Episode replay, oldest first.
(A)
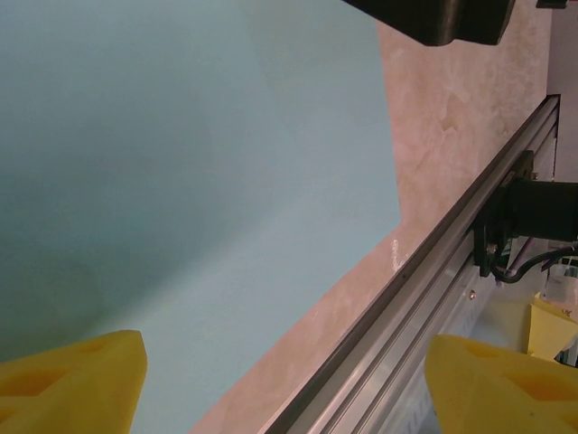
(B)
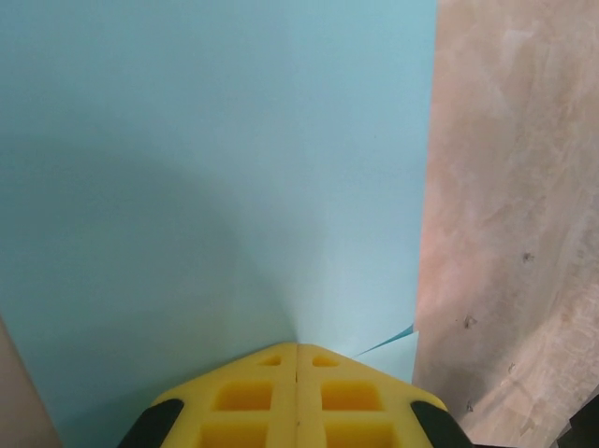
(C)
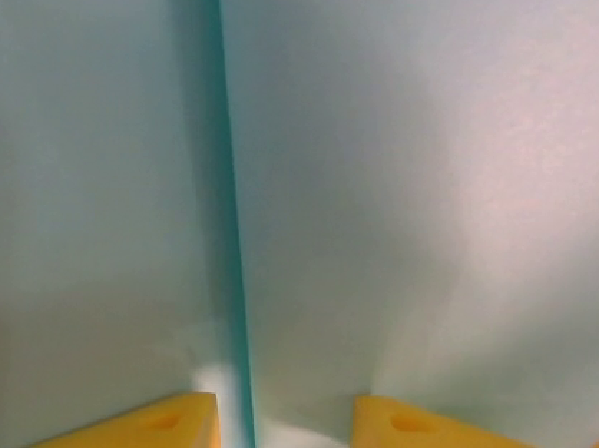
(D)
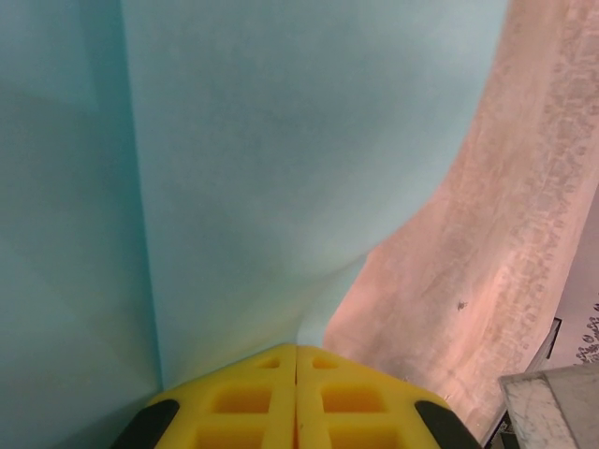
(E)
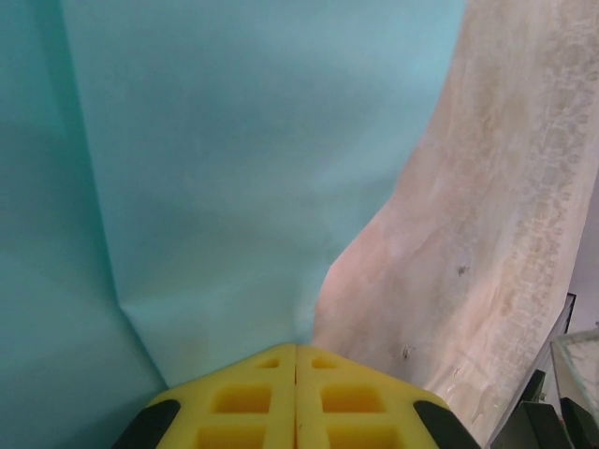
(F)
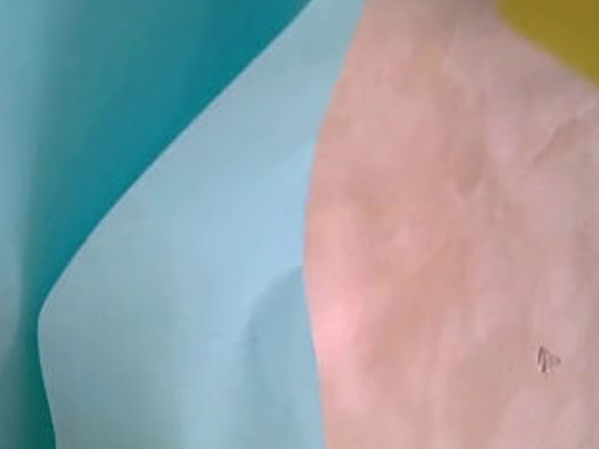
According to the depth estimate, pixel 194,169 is 88 mm from the camera.
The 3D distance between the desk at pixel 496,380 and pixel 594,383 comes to 52 mm.
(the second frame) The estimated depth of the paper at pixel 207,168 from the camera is 69 mm.
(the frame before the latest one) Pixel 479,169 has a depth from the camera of 164 mm.
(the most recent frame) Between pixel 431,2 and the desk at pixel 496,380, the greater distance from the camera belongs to the desk at pixel 496,380.
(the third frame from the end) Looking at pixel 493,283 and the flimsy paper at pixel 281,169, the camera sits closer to the flimsy paper at pixel 281,169.
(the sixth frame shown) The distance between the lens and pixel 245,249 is 95 mm.
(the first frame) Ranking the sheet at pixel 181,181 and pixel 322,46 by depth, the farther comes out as pixel 322,46.
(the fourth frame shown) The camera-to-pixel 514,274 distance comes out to 263 mm.
